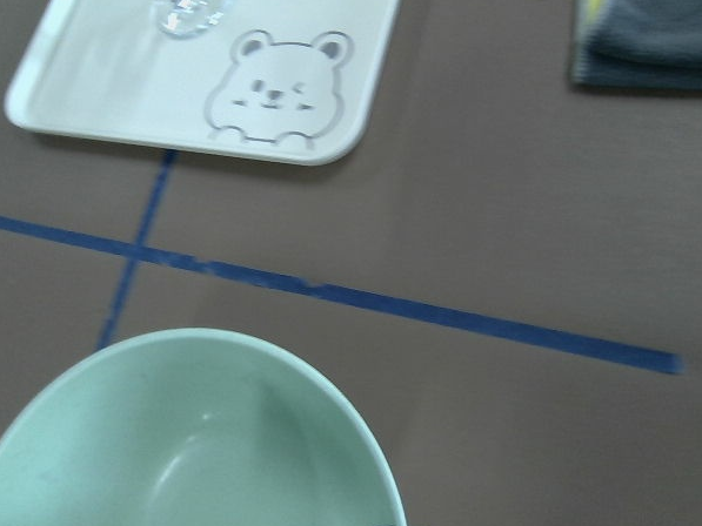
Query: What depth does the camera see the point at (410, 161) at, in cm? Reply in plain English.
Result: The depth of the point at (410, 161) is 32.5 cm.
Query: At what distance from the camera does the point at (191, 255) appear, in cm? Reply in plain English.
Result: The range from the camera to the point at (191, 255) is 35.3 cm.
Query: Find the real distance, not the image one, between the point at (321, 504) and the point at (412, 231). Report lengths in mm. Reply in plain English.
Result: The estimated distance from the point at (412, 231) to the point at (321, 504) is 164 mm.
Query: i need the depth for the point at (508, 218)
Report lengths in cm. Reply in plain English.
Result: The estimated depth of the point at (508, 218) from the camera is 29.6 cm.
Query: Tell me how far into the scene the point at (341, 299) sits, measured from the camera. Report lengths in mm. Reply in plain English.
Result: The camera is separated from the point at (341, 299) by 311 mm.
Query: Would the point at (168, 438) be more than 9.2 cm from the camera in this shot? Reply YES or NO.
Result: YES
